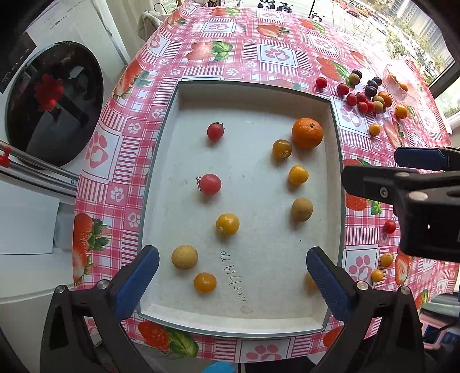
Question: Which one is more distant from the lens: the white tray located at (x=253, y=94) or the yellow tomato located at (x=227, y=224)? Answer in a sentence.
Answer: Between the white tray located at (x=253, y=94) and the yellow tomato located at (x=227, y=224), the more distant from the lens is the white tray.

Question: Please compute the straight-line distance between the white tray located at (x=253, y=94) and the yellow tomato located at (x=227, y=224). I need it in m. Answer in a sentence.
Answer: The real-world distance between the white tray located at (x=253, y=94) and the yellow tomato located at (x=227, y=224) is approximately 0.17 meters.

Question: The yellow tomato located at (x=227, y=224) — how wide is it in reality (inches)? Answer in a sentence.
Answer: To grasp the yellow tomato located at (x=227, y=224), the gripper must open about 1 inch.

